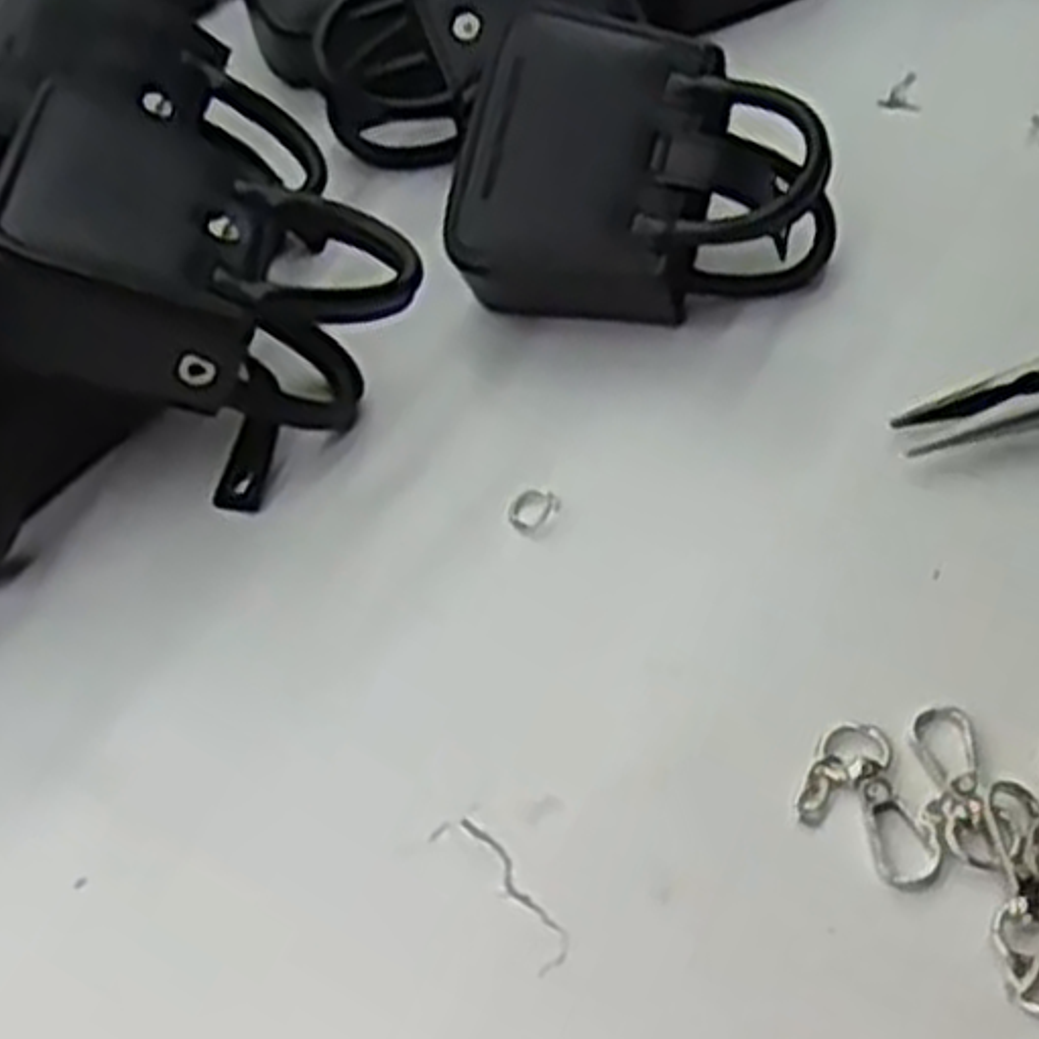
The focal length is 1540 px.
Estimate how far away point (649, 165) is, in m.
0.389
